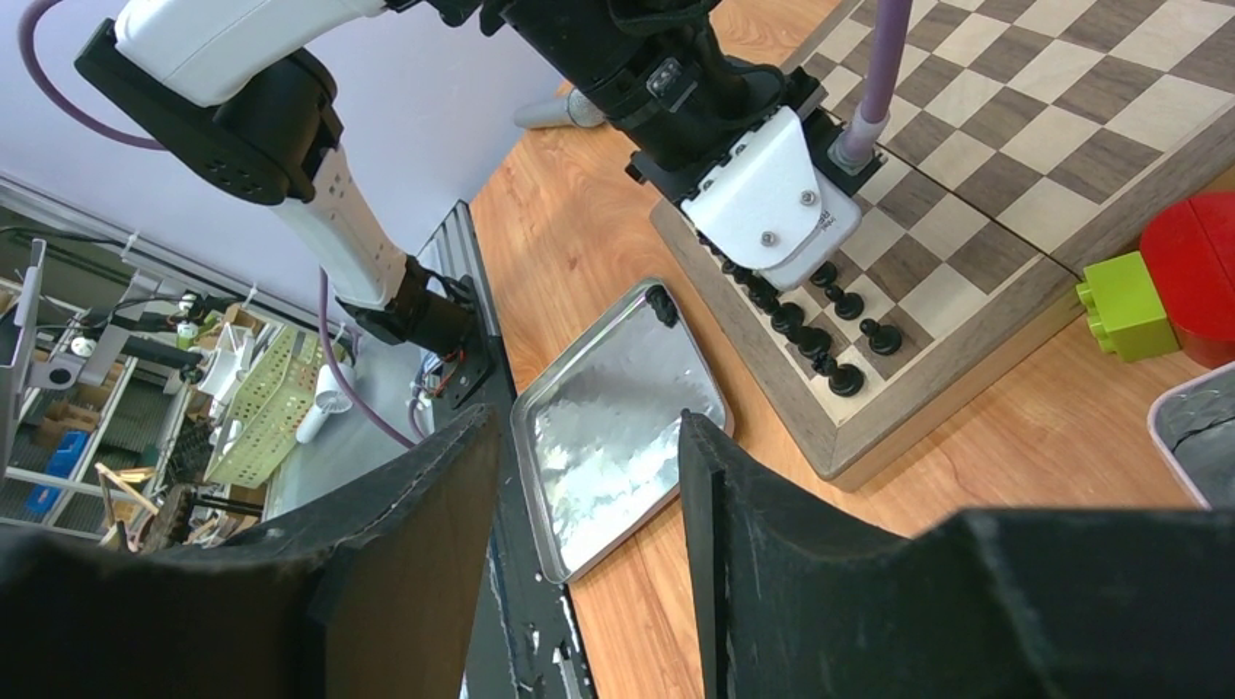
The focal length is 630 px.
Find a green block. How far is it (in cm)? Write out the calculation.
Position in the image: (1129, 326)
Edge pixels: (1103, 263), (1143, 357)
Size in pixels = √((1143 - 1103)² + (357 - 263)²) = 102 px
Real size ≈ 4.1 cm
Distance = focal length · real size / size in pixels = 630 · 4.1 / 102 = 25.3 cm
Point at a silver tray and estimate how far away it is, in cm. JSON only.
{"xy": [597, 408], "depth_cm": 49.6}
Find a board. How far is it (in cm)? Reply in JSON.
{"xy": [1060, 130], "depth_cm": 29.4}
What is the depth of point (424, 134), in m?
0.88
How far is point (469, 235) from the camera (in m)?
0.87
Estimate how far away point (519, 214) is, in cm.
77.6
